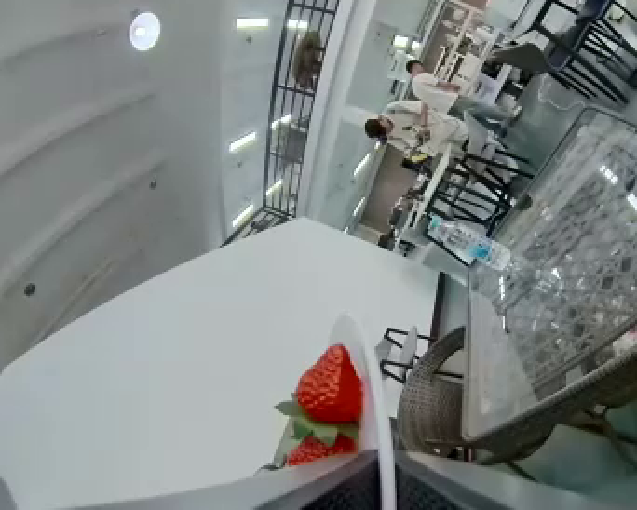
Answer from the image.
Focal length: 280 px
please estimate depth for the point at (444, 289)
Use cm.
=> about 288 cm
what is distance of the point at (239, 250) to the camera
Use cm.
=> about 279 cm
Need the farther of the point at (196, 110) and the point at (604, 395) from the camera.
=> the point at (196, 110)
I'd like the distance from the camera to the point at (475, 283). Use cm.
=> about 72 cm
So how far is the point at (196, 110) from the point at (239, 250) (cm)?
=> about 335 cm
